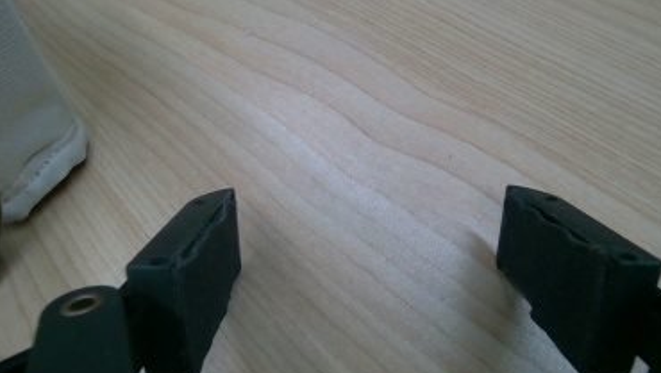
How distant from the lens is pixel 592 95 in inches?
5.20

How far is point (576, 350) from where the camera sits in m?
0.066

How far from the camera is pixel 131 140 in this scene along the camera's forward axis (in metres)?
0.127

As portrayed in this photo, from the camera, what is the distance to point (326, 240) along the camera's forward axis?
108 mm

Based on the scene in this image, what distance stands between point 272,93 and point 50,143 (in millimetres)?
67

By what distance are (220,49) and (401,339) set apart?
0.392 feet

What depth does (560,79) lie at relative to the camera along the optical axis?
136 mm

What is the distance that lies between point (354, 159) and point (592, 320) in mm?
75

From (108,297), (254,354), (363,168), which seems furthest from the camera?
(363,168)

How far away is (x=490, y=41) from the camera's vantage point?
0.479 feet

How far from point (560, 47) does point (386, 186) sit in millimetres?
92

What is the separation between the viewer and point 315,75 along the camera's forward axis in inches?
5.48

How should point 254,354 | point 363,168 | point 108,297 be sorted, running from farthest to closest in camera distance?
point 363,168, point 254,354, point 108,297

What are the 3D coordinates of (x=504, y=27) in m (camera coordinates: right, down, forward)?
(0.068, -0.062, 0.150)

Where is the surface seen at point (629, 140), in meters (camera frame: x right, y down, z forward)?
(0.096, -0.015, 0.122)

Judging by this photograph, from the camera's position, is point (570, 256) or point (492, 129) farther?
point (492, 129)

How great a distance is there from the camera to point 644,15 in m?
0.152

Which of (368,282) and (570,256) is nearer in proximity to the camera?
(570,256)

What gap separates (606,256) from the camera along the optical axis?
0.060 metres

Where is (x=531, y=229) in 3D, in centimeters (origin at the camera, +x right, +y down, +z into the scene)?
(4.0, 0.8, 7.6)

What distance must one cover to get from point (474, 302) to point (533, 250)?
0.095 ft

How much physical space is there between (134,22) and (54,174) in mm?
77
